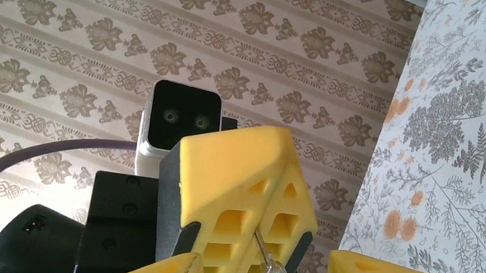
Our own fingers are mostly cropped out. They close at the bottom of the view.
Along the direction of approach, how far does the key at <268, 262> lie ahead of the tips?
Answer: 1.1 cm.
